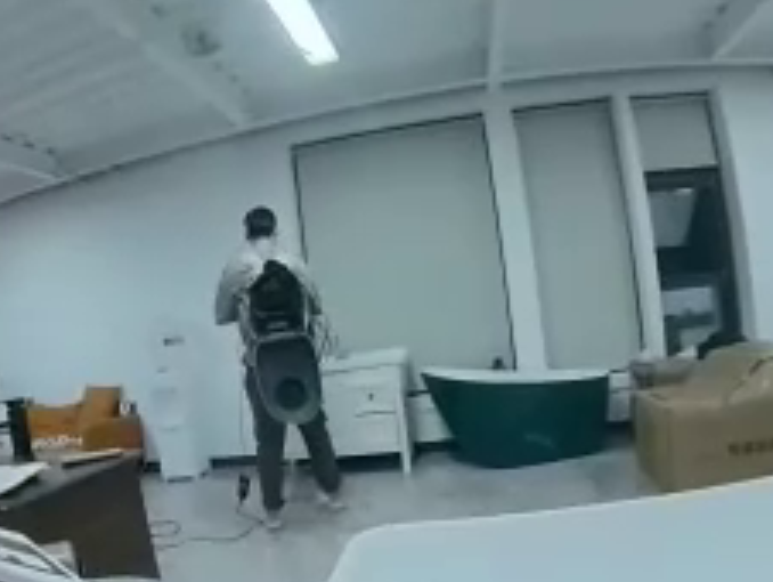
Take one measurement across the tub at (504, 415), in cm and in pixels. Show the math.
True span ≈ 105.2 cm
Opposite edges: (446, 419), (607, 419)
Apparent span = 607 - 446 = 161 px
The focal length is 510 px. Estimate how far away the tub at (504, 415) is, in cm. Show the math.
Distance from the camera = focal length * true span / apparent span = 510 * 105.2 / 161 = 333.2 cm
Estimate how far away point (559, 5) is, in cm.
278.8
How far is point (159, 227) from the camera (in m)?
4.107
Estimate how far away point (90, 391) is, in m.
4.172
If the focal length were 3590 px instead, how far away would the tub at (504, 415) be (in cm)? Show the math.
Distance from the camera = focal length * true span / apparent span = 3590 * 105.2 / 161 = 2345.8 cm
